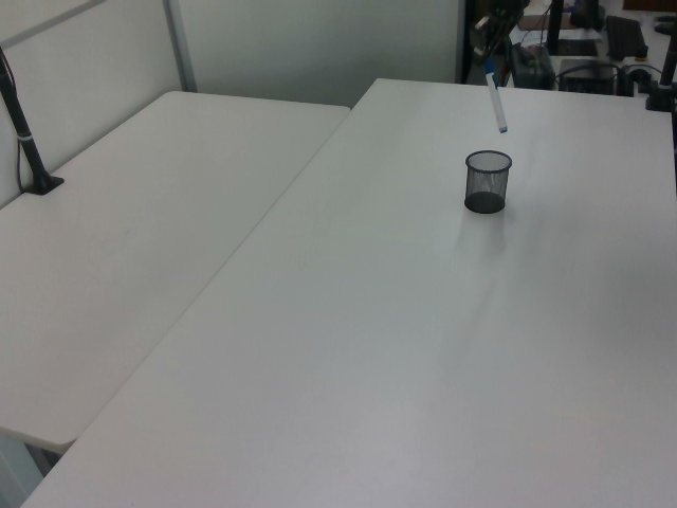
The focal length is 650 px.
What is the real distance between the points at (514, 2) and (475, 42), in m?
0.101
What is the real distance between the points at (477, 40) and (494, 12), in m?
0.054
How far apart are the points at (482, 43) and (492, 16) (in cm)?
5.1
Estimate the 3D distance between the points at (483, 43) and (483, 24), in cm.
4.0
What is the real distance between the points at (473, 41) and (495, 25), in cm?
4.6
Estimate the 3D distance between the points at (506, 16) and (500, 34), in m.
0.038
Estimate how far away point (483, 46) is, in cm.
114.0
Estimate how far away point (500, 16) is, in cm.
110.8
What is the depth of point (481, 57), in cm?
117.9
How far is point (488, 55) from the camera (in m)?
1.194
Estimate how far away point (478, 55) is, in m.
1.174
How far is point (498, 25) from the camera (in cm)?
111.6
